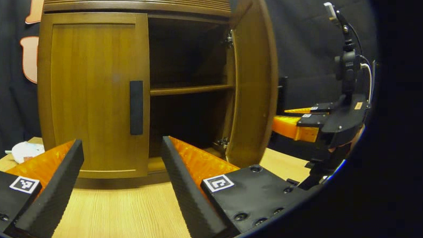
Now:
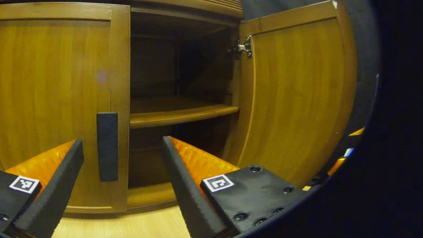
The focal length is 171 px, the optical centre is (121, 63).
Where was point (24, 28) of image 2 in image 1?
[78, 29]
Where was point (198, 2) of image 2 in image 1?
[194, 8]
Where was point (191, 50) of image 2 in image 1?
[197, 44]
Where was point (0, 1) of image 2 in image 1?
[56, 11]
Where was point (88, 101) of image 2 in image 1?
[123, 76]
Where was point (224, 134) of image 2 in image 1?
[224, 109]
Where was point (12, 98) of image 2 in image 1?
[70, 76]
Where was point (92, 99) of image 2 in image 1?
[125, 74]
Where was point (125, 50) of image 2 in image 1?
[145, 43]
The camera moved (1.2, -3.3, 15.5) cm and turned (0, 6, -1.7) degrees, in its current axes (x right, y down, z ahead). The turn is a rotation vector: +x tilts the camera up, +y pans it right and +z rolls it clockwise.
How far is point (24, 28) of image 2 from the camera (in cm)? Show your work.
In image 1: (78, 29)
Lens distortion: too large to triangulate
Estimated depth ~ 24.6 cm
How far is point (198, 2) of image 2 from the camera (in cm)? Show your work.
In image 1: (194, 8)
Lens distortion: too large to triangulate
Estimated depth ~ 31.2 cm
